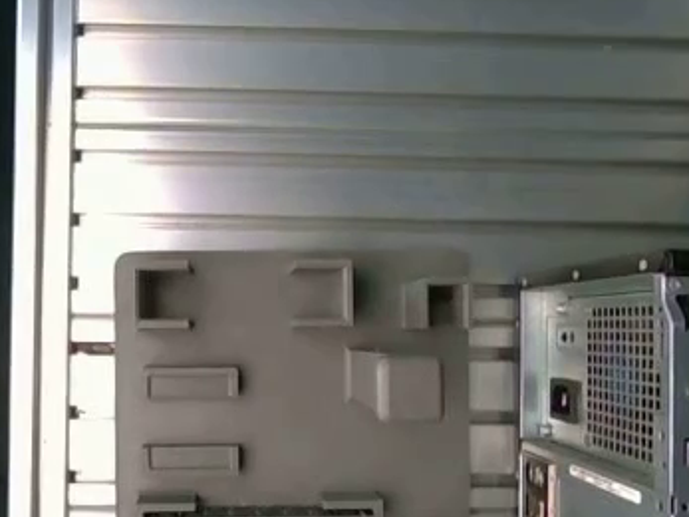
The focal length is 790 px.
Input: What distance separates the point at (576,2) from the camera, in inches? Leave out the unit.
Output: 21.1
Input: Tell me the distance from the viewpoint to the point at (564,185). Use inches. Leave out the unit.
Output: 20.7
Input: How far into the scene is the point at (100,404), counting from the camera, in inches? Leave out the unit.
Output: 18.6
Input: At what distance from the camera does the point at (54,128) appear, in inches? Leave out the unit.
Output: 19.0
Input: does the camera sit more than 28 in from the point at (554,339)
Return a boolean.
Output: false
Input: The point at (54,128) from the point at (318,239), distance, in inches? Leave out the unit.
Output: 7.1
